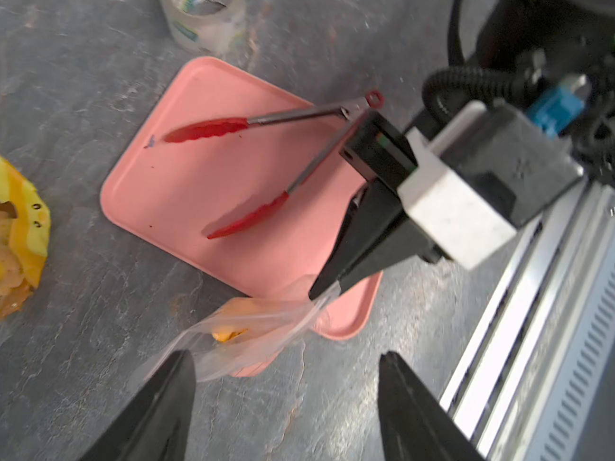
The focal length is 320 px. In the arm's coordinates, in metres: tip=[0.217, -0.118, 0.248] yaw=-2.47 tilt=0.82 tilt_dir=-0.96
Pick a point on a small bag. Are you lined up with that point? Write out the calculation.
Small bag: pixel (248, 333)
Going straight down, the gripper lands at: (273, 342)
Error right in the picture ≈ -0.015 m
Error up in the picture ≈ 0.004 m
Picture right, in the arm's axes = (cos(yaw), sin(yaw)) = (cos(-2.47), sin(-2.47)) = (-0.783, -0.622)
Picture up, in the arm's axes = (-sin(yaw), cos(yaw)) = (0.622, -0.783)
Move = error right · picture right + error up · picture up = -0.015 · (-0.783, -0.622) + 0.004 · (0.622, -0.783) = (0.014, 0.006) m
Target = tip + move = (0.217, -0.118) + (0.014, 0.006) = (0.231, -0.112) m
Distance to move = √(0.014² + 0.006²) = 0.015 m
Lined up (within 0.02 m)? 0.015 < 0.02, so yes
